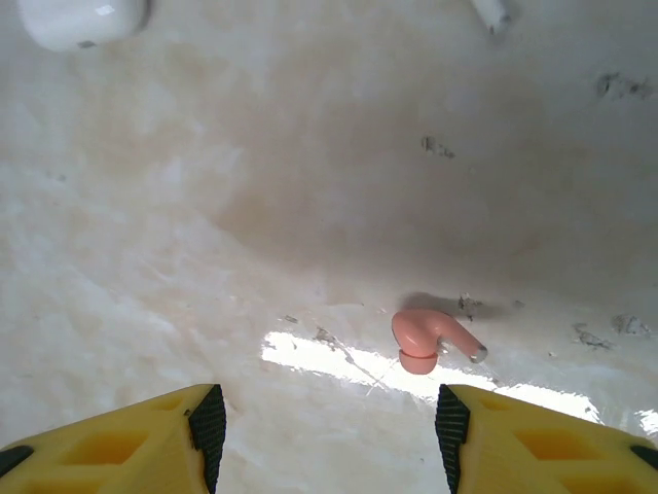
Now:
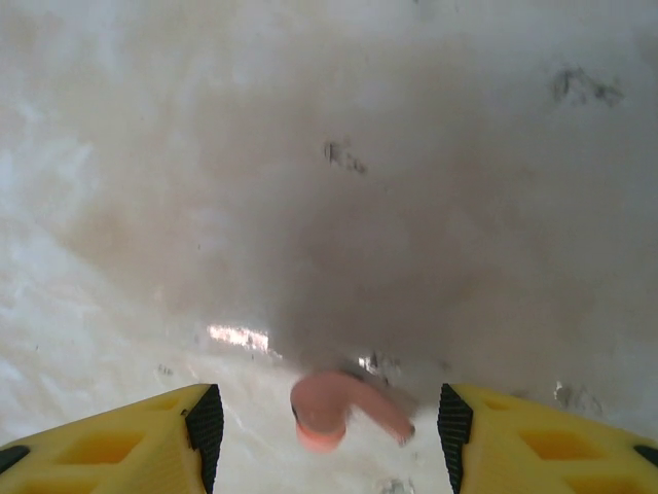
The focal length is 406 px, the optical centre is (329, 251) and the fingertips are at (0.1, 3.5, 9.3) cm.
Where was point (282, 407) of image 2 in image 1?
[385, 343]
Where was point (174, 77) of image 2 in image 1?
[308, 96]
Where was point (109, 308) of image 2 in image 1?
[249, 271]
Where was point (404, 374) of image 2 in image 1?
[485, 310]
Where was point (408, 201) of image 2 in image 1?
[487, 177]
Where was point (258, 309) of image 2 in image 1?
[368, 264]
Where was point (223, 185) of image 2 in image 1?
[343, 172]
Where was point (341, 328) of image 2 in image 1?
[434, 276]
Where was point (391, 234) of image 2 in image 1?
[473, 202]
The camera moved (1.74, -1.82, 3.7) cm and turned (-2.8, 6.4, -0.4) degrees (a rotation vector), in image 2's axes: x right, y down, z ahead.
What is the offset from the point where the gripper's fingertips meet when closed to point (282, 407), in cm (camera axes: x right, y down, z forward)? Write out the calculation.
In image 1: (385, 343)
Lens distortion: small
Corrected for the turn = (385, 343) rotated by (2.8, -6.4, 0.4) degrees = (338, 322)
Shift in y = 322 - 407 = -85 px
Pixels from centre = 322 - 251 = 71 px
Depth = (focal length · move down - pixels from centre · move ahead) / shift = (406 · (-1.82) - 71 · 3.7) / (-85) = (-738.92 - 262.7) / (-85) = -1001.62 / (-85) = 11.8 cm
Right of the camera = (x - centre x) · depth / focal length = (282 - 329) · 11.8 / 406 = -1.4 cm
Down from the camera = (y - centre y) · depth / focal length = (407 - 251) · 11.8 / 406 = 4.5 cm
From the fingertips = (right, down, depth) - fingertips = (-1.4, 4.5, 11.8) - (0.1, 3.5, 9.3) = (-1.5, 1.0, 2.5) cm
Between the fingers? no
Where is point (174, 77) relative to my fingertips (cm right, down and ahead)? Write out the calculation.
In image 1: (308, 96)
Lens distortion: small
Corrected for the turn = (308, 96) rotated by (2.8, -6.4, 0.4) degrees = (262, 70)
Shift in x = 262 - 174 = 88 px
Pixels from centre = 262 - 329 = -67 px
Depth = (focal length · move right - pixels from centre · move ahead) / shift = (406 · 1.74 - (-67) · 3.7) / 88 = (706.44 - (-247.9)) / 88 = 954.34 / 88 = 10.8 cm
Right of the camera = (x - centre x) · depth / focal length = (174 - 329) · 10.8 / 406 = -4.1 cm
Down from the camera = (y - centre y) · depth / focal length = (77 - 251) · 10.8 / 406 = -4.6 cm
From the fingertips = (right, down, depth) - fingertips = (-4.1, -4.6, 10.8) - (0.1, 3.5, 9.3) = (-4.2, -8.1, 1.5) cm
Between the fingers? no
